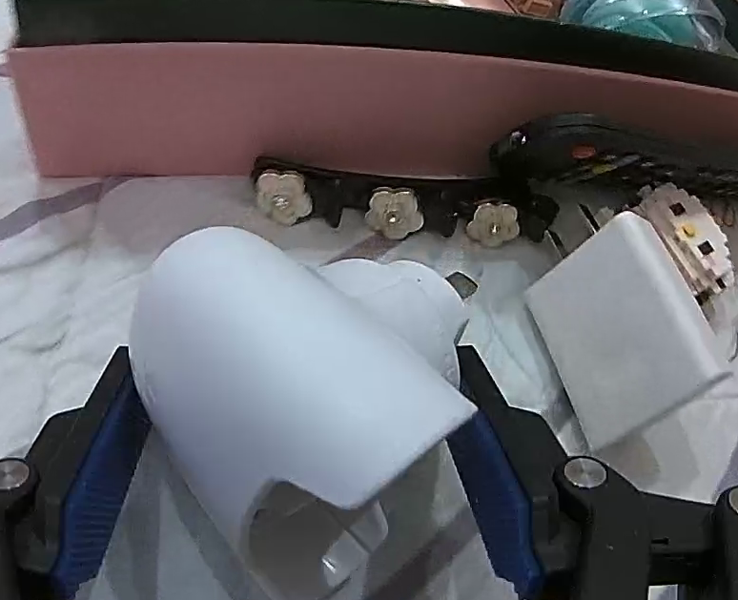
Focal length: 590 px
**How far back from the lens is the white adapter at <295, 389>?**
80 mm

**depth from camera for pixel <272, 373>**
82 mm

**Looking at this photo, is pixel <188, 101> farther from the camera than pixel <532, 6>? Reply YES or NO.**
NO

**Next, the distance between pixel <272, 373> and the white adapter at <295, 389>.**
4 mm

